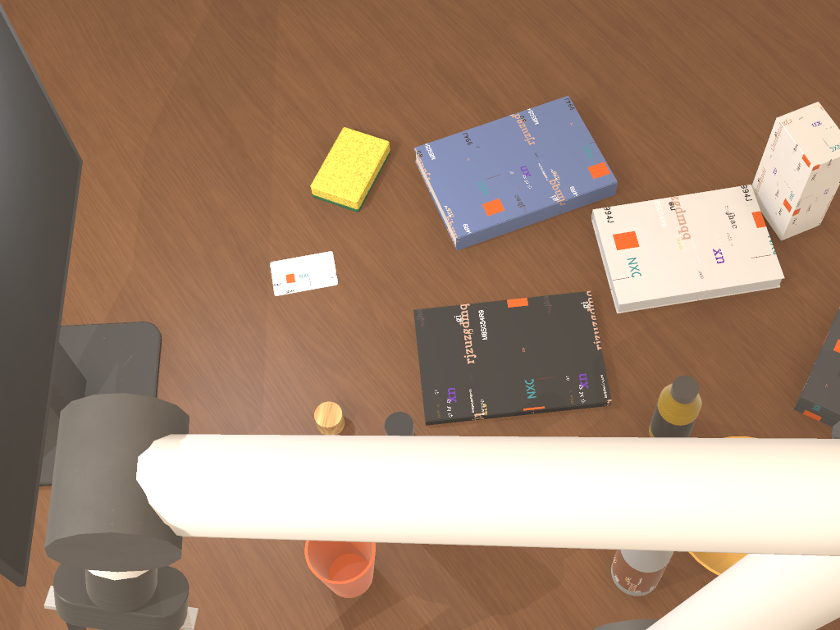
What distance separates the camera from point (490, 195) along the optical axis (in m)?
1.536

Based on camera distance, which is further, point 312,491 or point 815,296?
point 815,296

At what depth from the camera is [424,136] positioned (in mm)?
1626

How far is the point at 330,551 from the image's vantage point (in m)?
1.314

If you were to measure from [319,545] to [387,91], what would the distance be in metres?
0.706

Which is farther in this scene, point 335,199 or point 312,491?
point 335,199

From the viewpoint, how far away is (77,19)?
69.48 inches

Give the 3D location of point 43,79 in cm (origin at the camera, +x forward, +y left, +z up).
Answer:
(171.0, 56.5, 35.3)

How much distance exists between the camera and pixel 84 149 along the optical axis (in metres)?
1.644

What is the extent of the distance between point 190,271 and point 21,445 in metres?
0.404

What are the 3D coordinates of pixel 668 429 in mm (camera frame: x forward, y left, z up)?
(1333, -291, -134)

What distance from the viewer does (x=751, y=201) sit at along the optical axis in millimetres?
1519

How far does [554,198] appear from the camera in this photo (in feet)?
5.014

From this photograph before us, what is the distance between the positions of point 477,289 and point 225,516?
2.625 ft

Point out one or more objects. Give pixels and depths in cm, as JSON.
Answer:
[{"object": "book", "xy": [510, 358], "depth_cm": 144.0}, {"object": "bottle", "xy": [677, 409], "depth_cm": 129.6}]

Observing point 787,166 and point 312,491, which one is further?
point 787,166

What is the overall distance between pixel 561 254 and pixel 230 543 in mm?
570

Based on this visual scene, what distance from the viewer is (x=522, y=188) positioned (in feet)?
5.049
